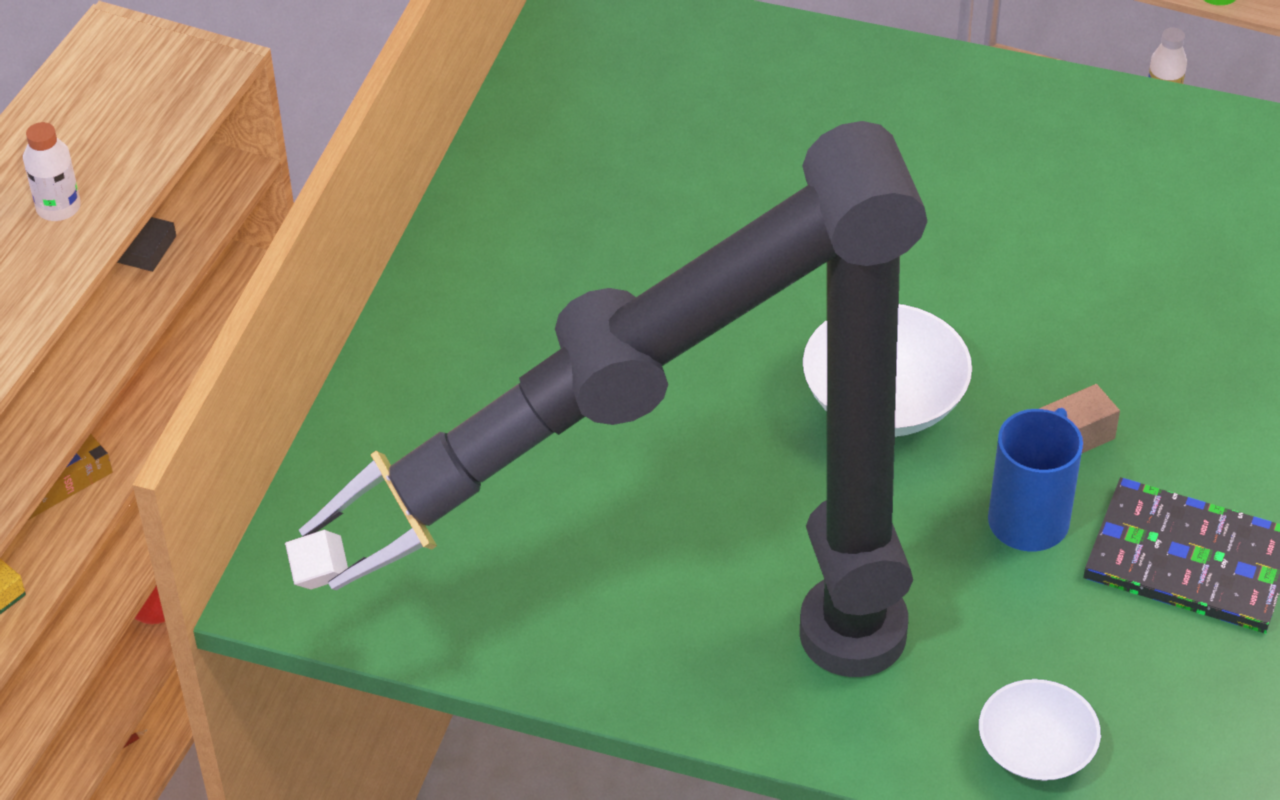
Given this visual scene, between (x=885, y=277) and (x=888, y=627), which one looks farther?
(x=888, y=627)

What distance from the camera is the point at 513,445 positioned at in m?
2.163

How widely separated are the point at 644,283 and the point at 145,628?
36.22 inches

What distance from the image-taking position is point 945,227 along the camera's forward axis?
9.240 ft

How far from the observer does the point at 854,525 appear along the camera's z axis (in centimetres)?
230.6

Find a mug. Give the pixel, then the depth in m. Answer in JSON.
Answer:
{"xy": [1035, 479], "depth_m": 2.455}

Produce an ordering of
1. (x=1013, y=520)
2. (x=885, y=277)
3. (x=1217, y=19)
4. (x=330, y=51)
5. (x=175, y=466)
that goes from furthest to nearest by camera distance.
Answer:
(x=330, y=51) > (x=1217, y=19) > (x=1013, y=520) > (x=175, y=466) > (x=885, y=277)

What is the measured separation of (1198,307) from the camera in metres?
2.736

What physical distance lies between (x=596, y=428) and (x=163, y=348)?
2.520 ft

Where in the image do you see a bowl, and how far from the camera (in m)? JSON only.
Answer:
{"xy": [1039, 729], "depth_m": 2.395}

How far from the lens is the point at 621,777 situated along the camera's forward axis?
3386 mm

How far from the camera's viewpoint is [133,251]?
304.7cm

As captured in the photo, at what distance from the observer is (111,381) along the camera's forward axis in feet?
9.674

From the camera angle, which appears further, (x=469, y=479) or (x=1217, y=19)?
(x=1217, y=19)

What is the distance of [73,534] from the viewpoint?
3015mm

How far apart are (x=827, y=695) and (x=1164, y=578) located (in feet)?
1.098

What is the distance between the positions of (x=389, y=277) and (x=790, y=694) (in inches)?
25.70

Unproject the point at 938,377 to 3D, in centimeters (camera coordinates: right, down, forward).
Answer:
(29.2, -2.2, 265.8)

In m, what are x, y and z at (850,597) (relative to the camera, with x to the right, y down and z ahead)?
(0.182, 0.171, 2.356)
